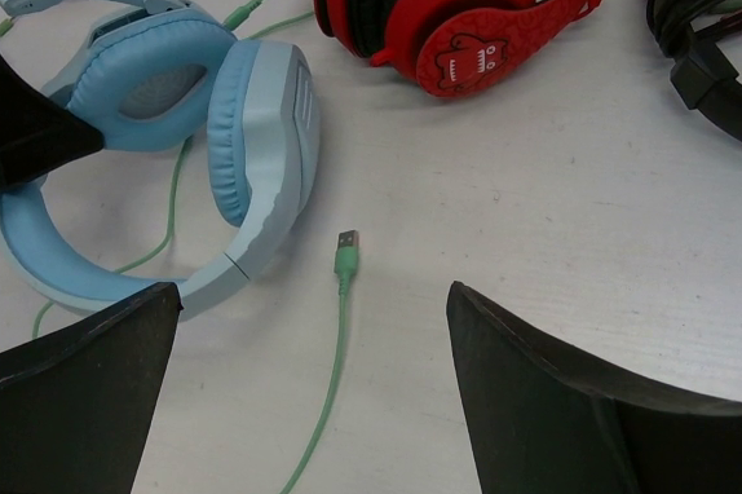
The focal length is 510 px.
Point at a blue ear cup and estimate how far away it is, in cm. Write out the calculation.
Position in the image: (144, 85)
Edges: (122, 149), (175, 10)
Size in the image = √((175 - 122)² + (149 - 10)²) = 149 px
Real size ≈ 9.8 cm
Depth = focal length × real size / size in the image = 510 × 9.8 / 149 = 33.5 cm
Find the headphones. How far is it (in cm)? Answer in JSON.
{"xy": [451, 14], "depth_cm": 26.5}
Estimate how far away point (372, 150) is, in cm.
33.9
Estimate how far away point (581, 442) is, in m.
0.075
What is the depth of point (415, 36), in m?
0.277
